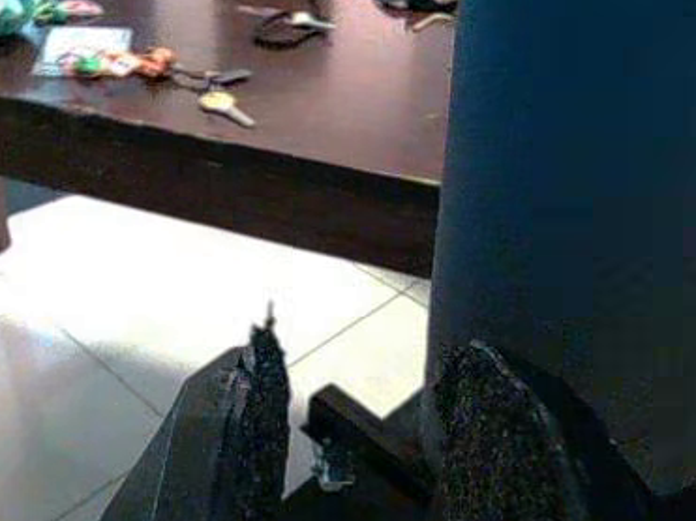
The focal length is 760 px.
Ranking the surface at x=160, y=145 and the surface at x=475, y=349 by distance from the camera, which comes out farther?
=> the surface at x=160, y=145
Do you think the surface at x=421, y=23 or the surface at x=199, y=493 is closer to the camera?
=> the surface at x=199, y=493
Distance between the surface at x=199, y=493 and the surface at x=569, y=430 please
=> around 39 millimetres
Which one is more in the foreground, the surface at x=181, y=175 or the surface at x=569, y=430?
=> the surface at x=569, y=430
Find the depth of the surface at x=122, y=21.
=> around 568 millimetres
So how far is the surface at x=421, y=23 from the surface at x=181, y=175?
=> around 290 millimetres
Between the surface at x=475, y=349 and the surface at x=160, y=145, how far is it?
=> around 359 millimetres
